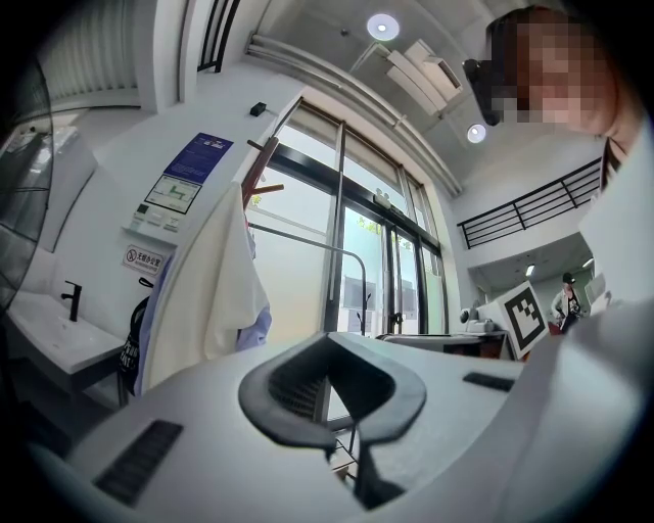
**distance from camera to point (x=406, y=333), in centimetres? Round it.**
Approximately 169cm.

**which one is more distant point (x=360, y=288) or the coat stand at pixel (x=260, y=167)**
Point (x=360, y=288) is more distant.

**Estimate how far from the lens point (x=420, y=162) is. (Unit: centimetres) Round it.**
314cm from the camera.

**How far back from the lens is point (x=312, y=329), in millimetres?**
About 1184mm.

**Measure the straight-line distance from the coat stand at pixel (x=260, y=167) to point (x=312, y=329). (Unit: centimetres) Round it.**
Looks like 116cm.

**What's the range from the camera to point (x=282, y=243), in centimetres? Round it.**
It's about 127cm away.

